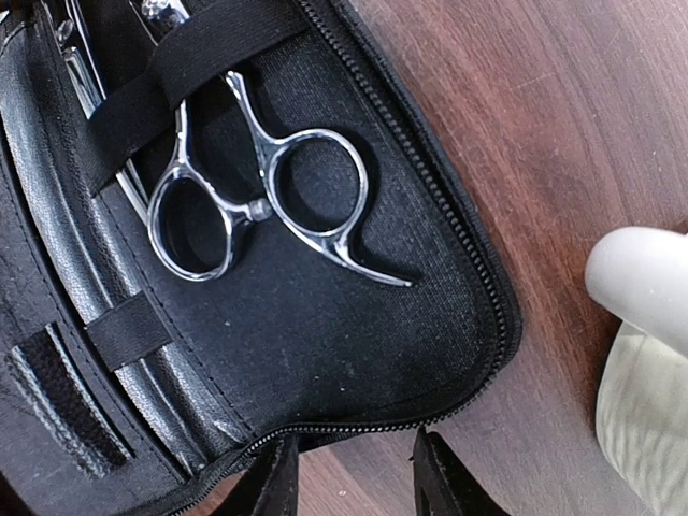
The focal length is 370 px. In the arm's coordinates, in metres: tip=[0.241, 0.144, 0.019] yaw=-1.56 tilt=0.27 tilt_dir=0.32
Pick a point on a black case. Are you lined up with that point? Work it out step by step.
Black case: pixel (292, 344)
Going straight down, the gripper lands at: (356, 443)
Offset right in the image ~ -0.017 m
Offset up in the image ~ 0.031 m
Image right, in the arm's axes = (cos(yaw), sin(yaw)) = (cos(-1.56), sin(-1.56)) = (0.011, -1.000)
Image up, in the arm's axes = (-sin(yaw), cos(yaw)) = (1.000, 0.011)
Move = offset right * image right + offset up * image up = -0.017 * (0.011, -1.000) + 0.031 * (1.000, 0.011) = (0.031, 0.017) m
Target = tip + move = (0.241, 0.144) + (0.031, 0.017) = (0.272, 0.161) m
Length of the move = sqrt(0.031**2 + 0.017**2) = 0.035 m
Lined up (within 0.02 m)? 0.035 >= 0.02, so no
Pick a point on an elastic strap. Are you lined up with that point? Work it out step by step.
Elastic strap: pixel (230, 31)
Going straight down, the gripper lands at: (356, 443)
Offset right in the image ~ -0.027 m
Offset up in the image ~ 0.109 m
Image right, in the arm's axes = (cos(yaw), sin(yaw)) = (cos(-1.56), sin(-1.56)) = (0.011, -1.000)
Image up, in the arm's axes = (-sin(yaw), cos(yaw)) = (1.000, 0.011)
Move = offset right * image right + offset up * image up = -0.027 * (0.011, -1.000) + 0.109 * (1.000, 0.011) = (0.109, 0.028) m
Target = tip + move = (0.241, 0.144) + (0.109, 0.028) = (0.350, 0.172) m
Length of the move = sqrt(0.109**2 + 0.028**2) = 0.113 m
Lined up (within 0.02 m)? 0.113 >= 0.02, so no
